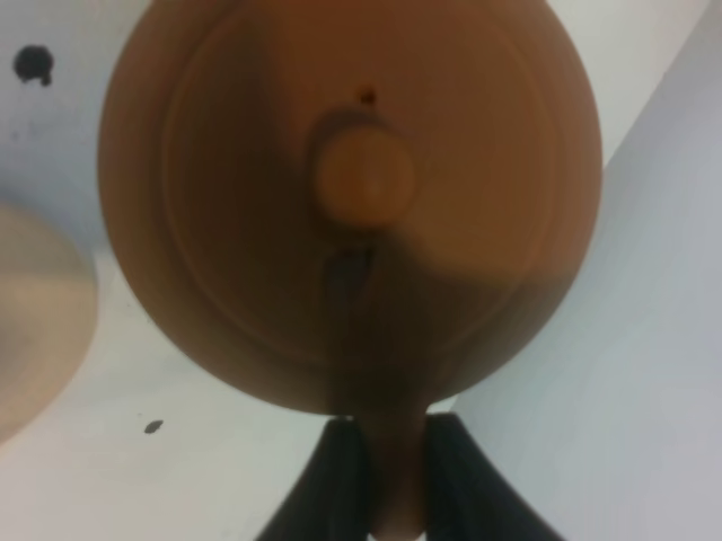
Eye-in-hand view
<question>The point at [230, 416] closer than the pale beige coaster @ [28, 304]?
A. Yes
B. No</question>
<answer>B</answer>
